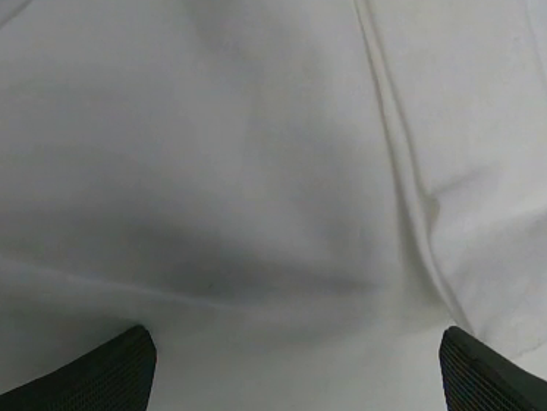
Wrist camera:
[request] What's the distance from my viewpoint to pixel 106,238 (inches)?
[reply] 5.6 in
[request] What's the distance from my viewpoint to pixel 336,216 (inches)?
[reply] 6.3 in
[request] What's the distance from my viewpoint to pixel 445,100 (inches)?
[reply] 6.4 in
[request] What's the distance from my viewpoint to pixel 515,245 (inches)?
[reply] 7.2 in
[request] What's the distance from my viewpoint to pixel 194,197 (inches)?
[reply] 5.7 in
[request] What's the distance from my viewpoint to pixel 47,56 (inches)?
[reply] 5.0 in
